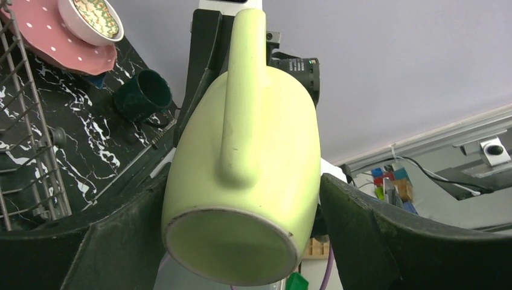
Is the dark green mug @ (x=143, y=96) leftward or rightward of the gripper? left
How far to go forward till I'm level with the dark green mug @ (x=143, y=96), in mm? 317 millimetres
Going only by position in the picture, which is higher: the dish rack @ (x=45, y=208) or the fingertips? the fingertips
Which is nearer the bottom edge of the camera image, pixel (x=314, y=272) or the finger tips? pixel (x=314, y=272)
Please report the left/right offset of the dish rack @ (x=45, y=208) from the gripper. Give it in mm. left: 281 millimetres
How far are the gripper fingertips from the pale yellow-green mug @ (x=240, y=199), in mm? 57 millimetres
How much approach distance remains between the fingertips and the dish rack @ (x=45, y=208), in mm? 81 millimetres
